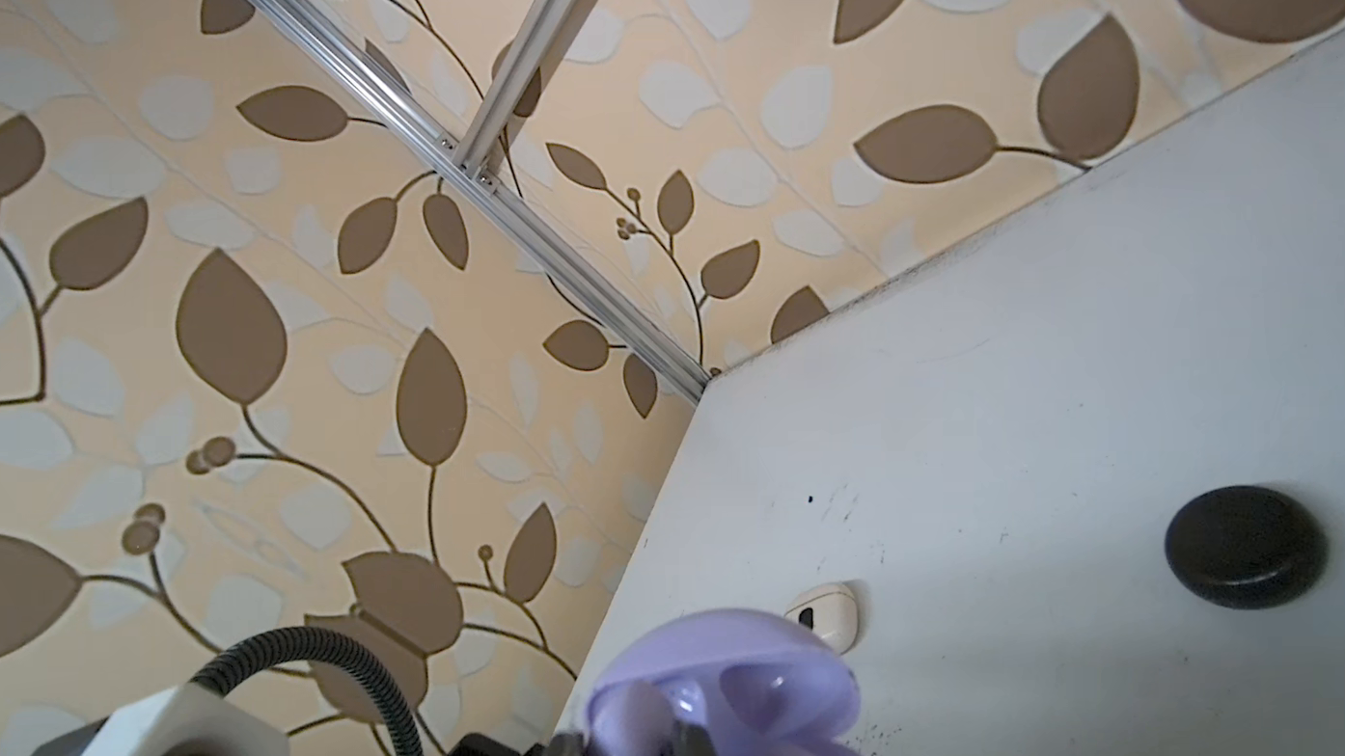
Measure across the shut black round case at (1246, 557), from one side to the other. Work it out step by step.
Actual size ≈ 4.8 cm
Edge pixels: (1246, 485), (1246, 609)
Size in pixels = 609 - 485 = 124 px
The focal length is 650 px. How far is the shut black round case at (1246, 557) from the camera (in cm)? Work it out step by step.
Depth = focal length * actual size / size in pixels = 650 * 4.8 / 124 = 25.2 cm
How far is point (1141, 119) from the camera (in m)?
0.497
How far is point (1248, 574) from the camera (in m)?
0.251
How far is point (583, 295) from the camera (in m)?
0.892
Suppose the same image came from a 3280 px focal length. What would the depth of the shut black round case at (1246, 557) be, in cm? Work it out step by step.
Depth = focal length * actual size / size in pixels = 3280 * 4.8 / 124 = 127.0 cm
